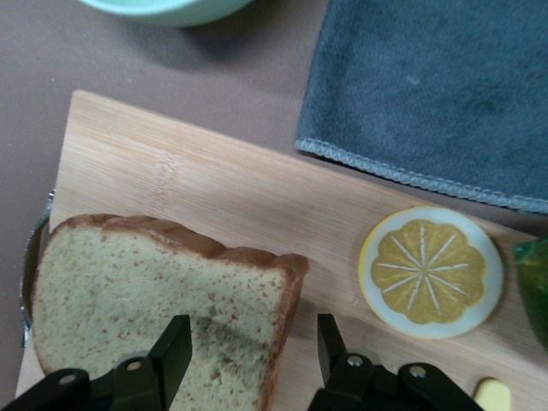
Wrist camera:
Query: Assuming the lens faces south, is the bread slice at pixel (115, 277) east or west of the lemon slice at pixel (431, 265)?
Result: east
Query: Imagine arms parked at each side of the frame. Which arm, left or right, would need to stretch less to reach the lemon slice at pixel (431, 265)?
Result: right
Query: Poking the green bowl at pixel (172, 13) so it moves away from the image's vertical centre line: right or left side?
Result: right
